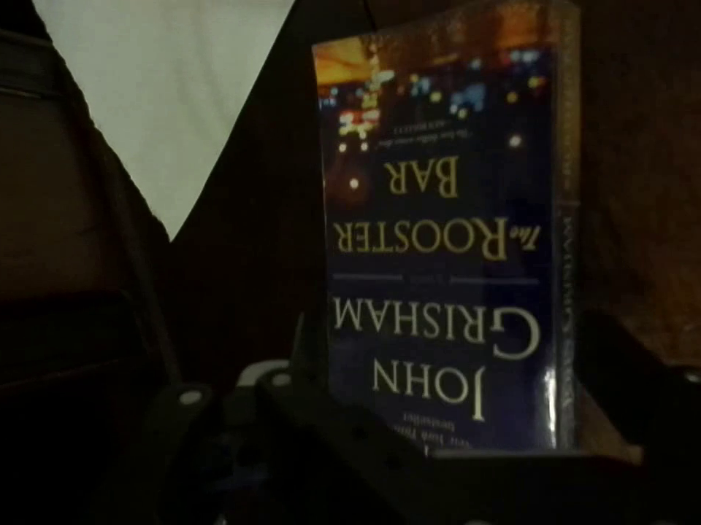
**Question:** At what distance from the camera does the point at (x=296, y=267) appear? A rough figure will do.
**Answer:** The point at (x=296, y=267) is at a depth of 12 inches.

**Question:** Please compare the point at (x=512, y=502) and the point at (x=585, y=102) and say which is nearer to the camera.
**Answer:** Between the point at (x=512, y=502) and the point at (x=585, y=102), the one more in the foreground is the point at (x=512, y=502).

**Question:** How far back from the lens is the book at (x=439, y=240)? A rough figure will do.
**Answer:** The book at (x=439, y=240) lies at roughly 8 inches from the camera.

**Question:** Would you say the point at (x=656, y=306) or the point at (x=266, y=200) is farther from the camera?
**Answer:** Of the point at (x=656, y=306) and the point at (x=266, y=200), the one with the larger depth is the point at (x=266, y=200).

**Question:** Need depth of the point at (x=360, y=176) from the camera. A rough figure will do.
**Answer:** The depth of the point at (x=360, y=176) is 9 inches.

**Question:** Estimate the camera's range to the point at (x=626, y=294). A rough figure will do.
**Answer:** The point at (x=626, y=294) lies at roughly 8 inches from the camera.

